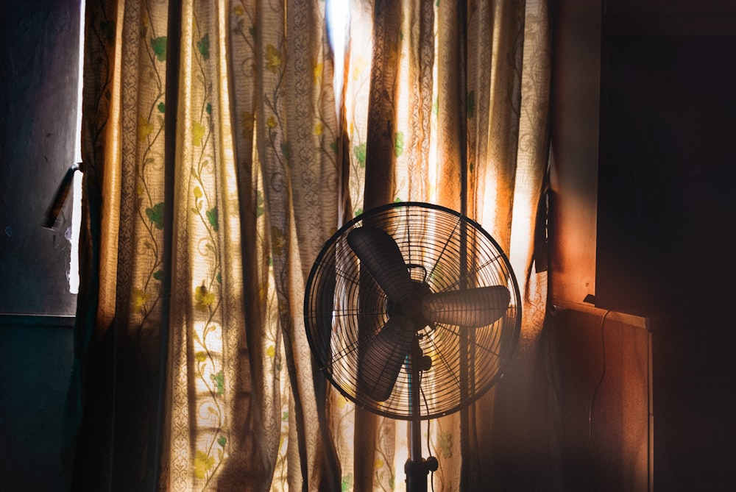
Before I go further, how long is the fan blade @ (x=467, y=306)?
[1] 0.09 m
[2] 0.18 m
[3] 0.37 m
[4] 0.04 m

[2] 0.18 m

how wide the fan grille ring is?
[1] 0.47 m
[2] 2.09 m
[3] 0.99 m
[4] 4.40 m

[1] 0.47 m

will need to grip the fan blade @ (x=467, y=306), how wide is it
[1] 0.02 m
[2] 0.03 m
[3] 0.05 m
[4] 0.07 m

[4] 0.07 m

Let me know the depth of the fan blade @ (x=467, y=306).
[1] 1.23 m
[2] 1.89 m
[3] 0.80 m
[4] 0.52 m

[1] 1.23 m

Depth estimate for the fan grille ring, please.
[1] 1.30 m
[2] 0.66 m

[1] 1.30 m

